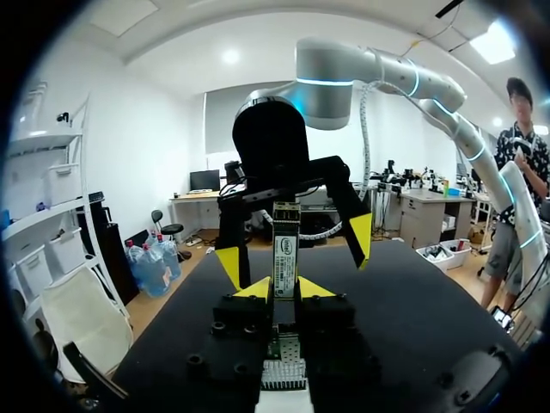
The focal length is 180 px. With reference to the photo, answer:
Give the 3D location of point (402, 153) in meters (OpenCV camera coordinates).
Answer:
(2.054, -0.979, 2.514)

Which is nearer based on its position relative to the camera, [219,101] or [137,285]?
[137,285]

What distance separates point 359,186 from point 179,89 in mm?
3344

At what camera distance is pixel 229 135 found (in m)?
2.801

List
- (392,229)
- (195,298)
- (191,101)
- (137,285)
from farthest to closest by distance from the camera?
(191,101) > (392,229) > (137,285) > (195,298)

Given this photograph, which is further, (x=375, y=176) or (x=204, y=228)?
(x=204, y=228)

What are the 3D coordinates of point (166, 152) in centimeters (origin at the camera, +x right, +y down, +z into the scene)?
(-175.9, -86.8, 220.9)

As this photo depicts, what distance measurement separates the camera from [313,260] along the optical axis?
1.647 ft

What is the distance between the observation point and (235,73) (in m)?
2.103

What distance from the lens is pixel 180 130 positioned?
2.478 meters

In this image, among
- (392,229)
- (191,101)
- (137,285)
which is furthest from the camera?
(191,101)

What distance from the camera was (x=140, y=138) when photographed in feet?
5.369

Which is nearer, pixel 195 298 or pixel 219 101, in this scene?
pixel 195 298

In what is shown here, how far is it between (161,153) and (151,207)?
2.664 feet

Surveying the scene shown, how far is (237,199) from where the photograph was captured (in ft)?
0.577

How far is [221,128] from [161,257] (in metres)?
2.329

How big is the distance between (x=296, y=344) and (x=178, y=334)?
261 mm

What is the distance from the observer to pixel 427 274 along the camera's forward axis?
1.113 feet

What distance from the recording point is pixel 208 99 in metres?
2.654

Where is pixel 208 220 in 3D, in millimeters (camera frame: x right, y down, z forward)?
(-1380, 188, 3134)

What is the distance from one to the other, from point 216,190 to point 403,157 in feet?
10.778

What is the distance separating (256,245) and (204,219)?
130.7 centimetres

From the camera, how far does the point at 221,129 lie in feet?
9.123
